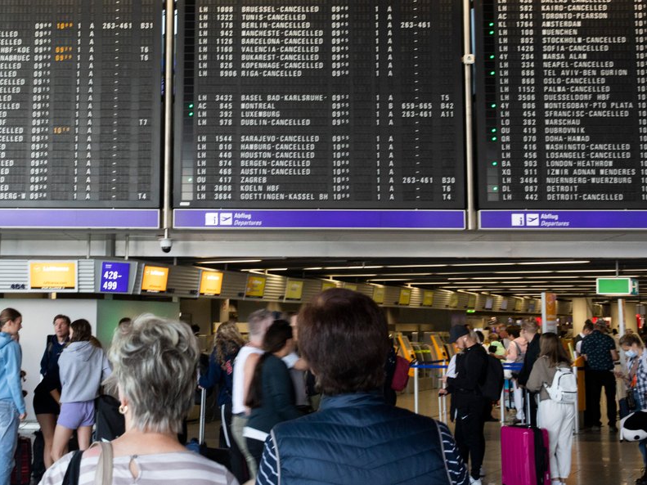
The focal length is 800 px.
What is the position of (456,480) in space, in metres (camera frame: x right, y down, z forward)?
(0.33, 0.59, 2.00)

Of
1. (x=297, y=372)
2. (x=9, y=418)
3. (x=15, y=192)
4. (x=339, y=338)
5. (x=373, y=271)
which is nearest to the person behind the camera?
(x=339, y=338)

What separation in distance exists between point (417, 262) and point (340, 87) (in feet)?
19.1

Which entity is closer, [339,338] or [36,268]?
[339,338]

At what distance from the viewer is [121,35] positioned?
822 centimetres

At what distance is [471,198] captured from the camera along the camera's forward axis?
324 inches

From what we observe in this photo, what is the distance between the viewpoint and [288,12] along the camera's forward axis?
8205 millimetres

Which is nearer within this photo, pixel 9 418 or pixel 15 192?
pixel 9 418

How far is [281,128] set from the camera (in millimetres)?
8149

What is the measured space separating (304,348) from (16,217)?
266 inches

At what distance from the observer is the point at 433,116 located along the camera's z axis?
820 cm

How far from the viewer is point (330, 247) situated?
10.1 meters

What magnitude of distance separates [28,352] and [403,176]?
18.8 feet

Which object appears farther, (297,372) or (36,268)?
(36,268)

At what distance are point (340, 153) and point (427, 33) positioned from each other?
153cm

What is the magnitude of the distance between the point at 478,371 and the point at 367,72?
3166 millimetres

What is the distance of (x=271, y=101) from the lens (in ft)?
26.8

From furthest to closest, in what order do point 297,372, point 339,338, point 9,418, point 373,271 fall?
point 373,271, point 9,418, point 297,372, point 339,338

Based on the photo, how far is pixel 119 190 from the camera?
26.7ft

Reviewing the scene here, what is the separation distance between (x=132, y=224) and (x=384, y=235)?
318cm

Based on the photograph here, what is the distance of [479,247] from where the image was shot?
10153 millimetres

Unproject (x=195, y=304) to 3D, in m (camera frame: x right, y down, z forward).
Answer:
(-2.54, 1.23, 15.86)

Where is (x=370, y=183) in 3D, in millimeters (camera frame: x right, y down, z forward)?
(472, -597, 8168)
